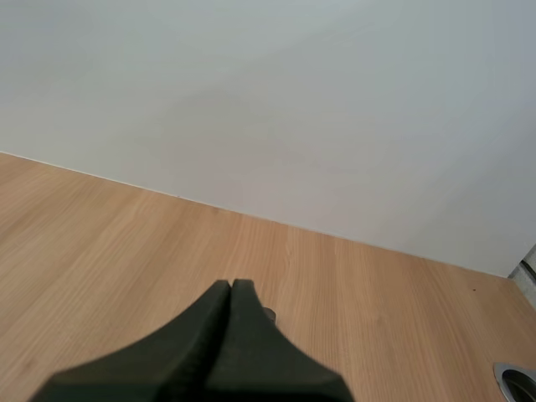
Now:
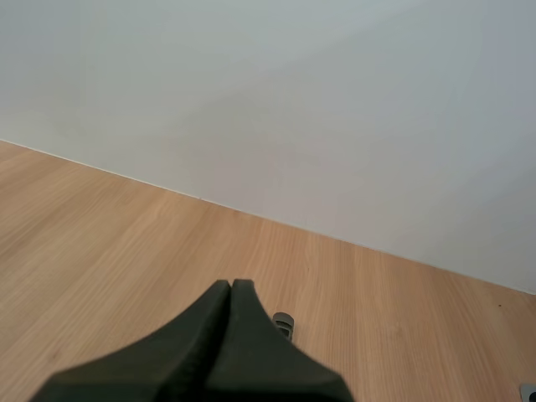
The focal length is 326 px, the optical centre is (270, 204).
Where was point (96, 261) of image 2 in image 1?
[71, 265]
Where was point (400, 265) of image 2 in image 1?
[379, 255]
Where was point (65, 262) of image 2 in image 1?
[38, 267]
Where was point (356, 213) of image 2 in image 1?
[334, 206]
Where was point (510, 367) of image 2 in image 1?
[484, 347]
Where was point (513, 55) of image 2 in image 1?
[479, 47]
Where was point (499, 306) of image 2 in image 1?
[474, 290]
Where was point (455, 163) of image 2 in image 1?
[428, 153]
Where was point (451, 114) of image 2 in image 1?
[423, 105]
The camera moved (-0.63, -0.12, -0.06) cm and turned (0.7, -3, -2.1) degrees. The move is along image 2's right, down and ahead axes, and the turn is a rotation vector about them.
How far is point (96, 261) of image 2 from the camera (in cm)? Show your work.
Match in image 1: (71, 265)
Lens distortion: small
Without the rotation = (71, 265) rotated by (-0.7, 3, 2.1) degrees = (91, 260)
Shift in x = 91 - 96 = -5 px, too small to triangulate
Depth by eye ~ 42.4 cm
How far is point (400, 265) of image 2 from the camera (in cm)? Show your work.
Match in image 1: (379, 255)
Lens distortion: small
Without the rotation = (379, 255) rotated by (-0.7, 3, 2.1) degrees = (397, 264)
Shift in x = 397 - 400 = -3 px, too small to triangulate
Depth by eye ~ 55.3 cm
